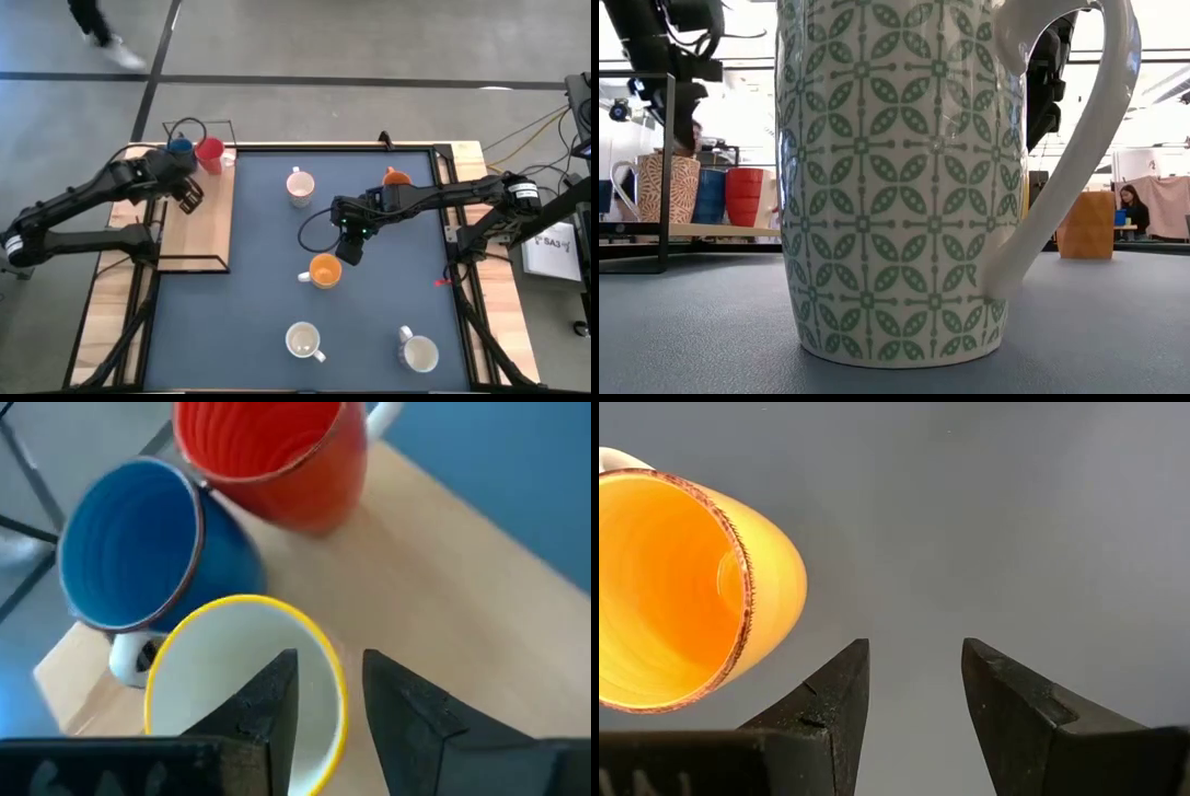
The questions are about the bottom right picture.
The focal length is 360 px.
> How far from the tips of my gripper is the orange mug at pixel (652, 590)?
about 14.2 cm
